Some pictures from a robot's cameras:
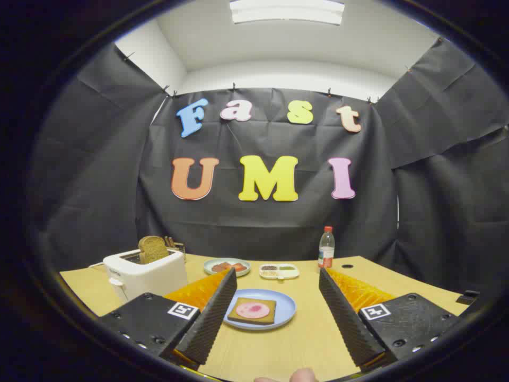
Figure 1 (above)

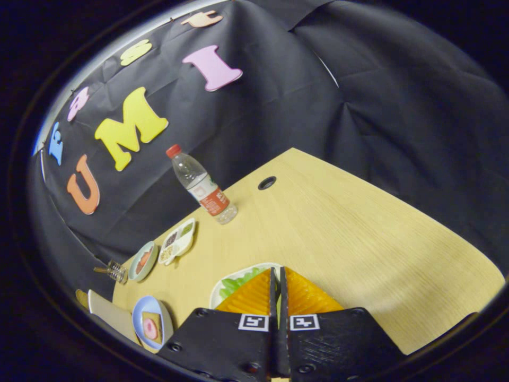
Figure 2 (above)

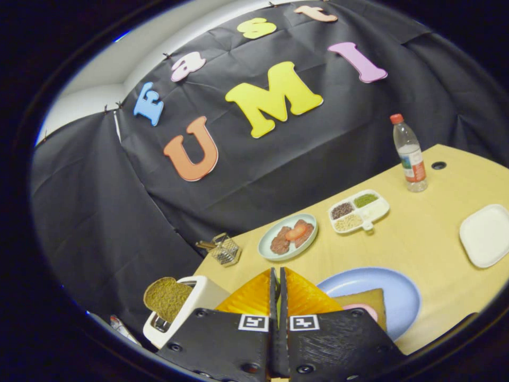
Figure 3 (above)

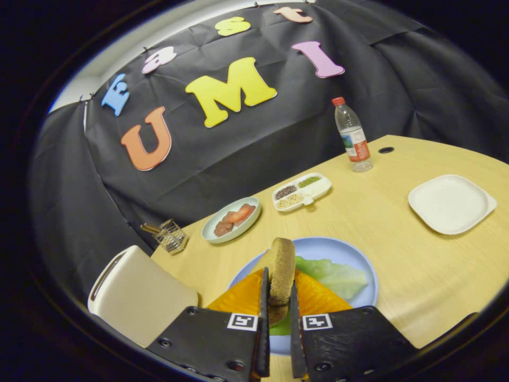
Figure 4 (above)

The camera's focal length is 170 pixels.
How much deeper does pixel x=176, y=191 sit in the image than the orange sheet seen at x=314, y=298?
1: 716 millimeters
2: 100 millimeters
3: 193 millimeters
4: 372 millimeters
1
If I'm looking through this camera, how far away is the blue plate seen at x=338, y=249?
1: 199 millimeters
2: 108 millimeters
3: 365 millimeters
1
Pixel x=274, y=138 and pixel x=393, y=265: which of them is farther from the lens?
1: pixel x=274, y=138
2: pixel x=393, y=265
1
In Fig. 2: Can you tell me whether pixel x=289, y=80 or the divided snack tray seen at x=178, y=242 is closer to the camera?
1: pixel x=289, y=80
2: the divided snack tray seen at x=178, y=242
2
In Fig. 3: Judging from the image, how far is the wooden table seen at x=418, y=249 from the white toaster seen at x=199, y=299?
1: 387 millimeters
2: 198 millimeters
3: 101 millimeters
1
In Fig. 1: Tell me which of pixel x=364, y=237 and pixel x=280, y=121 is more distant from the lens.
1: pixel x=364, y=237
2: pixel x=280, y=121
2
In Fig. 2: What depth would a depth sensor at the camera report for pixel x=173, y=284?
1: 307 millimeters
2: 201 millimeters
1
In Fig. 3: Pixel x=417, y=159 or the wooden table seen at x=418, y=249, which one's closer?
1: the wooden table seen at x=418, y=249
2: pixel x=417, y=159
1
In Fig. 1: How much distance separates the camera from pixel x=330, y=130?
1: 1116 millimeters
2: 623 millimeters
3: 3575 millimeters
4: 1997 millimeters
1
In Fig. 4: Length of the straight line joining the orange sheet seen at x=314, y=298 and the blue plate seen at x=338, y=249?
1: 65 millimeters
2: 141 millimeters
2
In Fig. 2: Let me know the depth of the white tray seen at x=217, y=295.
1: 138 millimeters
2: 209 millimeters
2
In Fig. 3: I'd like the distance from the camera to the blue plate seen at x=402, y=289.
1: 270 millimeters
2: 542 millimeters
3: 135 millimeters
3
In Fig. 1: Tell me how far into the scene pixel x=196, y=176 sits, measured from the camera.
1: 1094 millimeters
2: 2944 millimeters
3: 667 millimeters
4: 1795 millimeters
1
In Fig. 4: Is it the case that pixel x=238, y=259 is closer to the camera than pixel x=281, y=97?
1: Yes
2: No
1
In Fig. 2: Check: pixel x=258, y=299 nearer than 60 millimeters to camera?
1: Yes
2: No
2
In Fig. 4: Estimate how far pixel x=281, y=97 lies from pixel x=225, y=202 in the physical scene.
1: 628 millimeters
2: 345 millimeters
1
